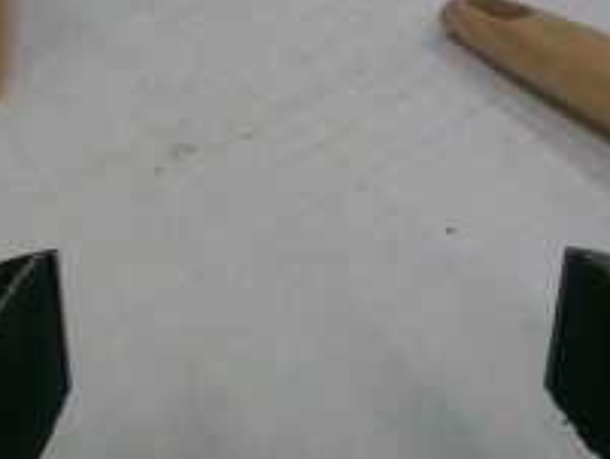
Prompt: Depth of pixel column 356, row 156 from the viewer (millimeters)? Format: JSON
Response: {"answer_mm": 190}

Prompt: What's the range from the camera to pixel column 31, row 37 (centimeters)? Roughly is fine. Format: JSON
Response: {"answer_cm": 26}

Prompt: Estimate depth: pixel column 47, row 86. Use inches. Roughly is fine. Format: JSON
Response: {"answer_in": 9}

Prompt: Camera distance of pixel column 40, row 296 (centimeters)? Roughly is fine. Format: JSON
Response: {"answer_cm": 9}

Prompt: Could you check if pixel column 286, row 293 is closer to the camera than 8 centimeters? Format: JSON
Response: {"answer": false}

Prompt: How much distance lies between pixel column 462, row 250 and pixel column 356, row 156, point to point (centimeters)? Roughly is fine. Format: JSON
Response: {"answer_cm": 4}

